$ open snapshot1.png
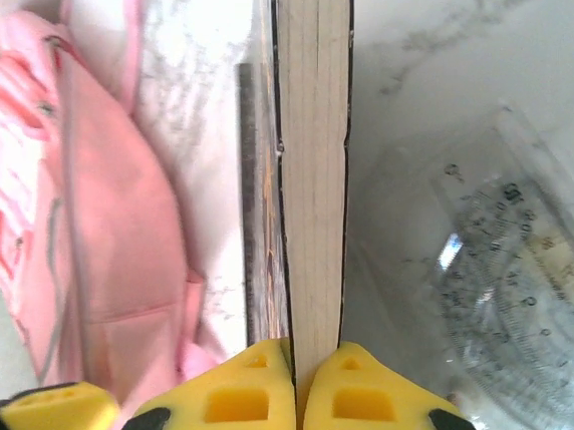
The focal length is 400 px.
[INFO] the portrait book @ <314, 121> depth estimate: 6.7 centimeters
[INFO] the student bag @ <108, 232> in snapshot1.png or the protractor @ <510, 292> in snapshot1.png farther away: The student bag
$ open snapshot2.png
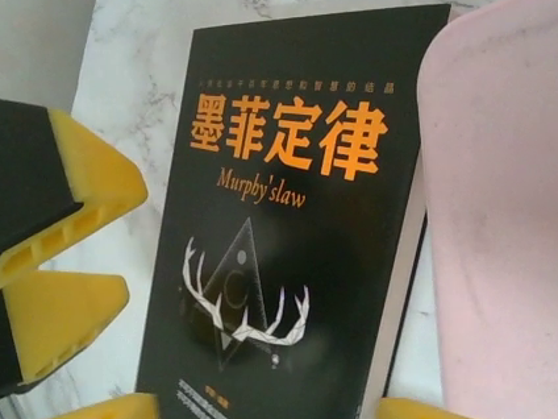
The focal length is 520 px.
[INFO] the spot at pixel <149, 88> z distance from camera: 32.5 centimeters
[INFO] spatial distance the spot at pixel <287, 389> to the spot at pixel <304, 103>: 11.1 centimeters
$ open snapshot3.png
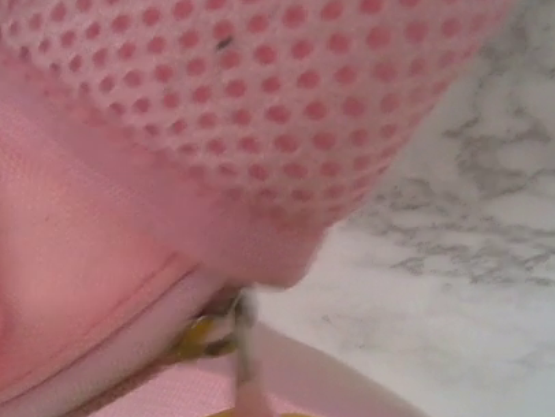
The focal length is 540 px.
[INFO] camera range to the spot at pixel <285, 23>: 7.5 centimeters
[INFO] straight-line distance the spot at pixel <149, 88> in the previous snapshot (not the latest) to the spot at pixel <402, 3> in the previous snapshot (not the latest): 18.2 centimeters
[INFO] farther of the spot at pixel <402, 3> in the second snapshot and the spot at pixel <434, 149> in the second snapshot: The spot at pixel <402, 3> in the second snapshot
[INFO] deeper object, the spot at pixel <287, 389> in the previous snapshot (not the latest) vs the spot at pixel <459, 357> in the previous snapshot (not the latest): The spot at pixel <287, 389> in the previous snapshot (not the latest)
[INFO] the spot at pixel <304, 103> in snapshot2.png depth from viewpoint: 20.4 centimeters
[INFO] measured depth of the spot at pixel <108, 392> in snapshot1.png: 24.9 centimeters
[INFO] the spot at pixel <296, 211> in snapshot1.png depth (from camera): 7.0 centimeters
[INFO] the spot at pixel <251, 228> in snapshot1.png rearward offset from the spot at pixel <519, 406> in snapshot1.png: 10.2 centimeters
